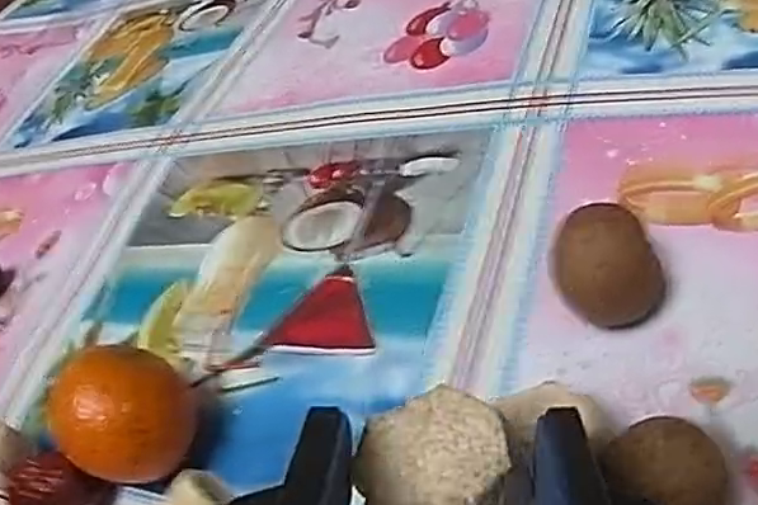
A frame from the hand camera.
Hooking the orange at [117, 411] and towing it leftward across the picture would take it which way, toward the centre or away from the centre?
A) away from the centre
B) toward the centre

A

When swapping the orange at [117, 411] and the brown round fruit at [605, 263], which object travels toward the left of the frame: the orange at [117, 411] or the brown round fruit at [605, 263]?
A) the brown round fruit
B) the orange

A

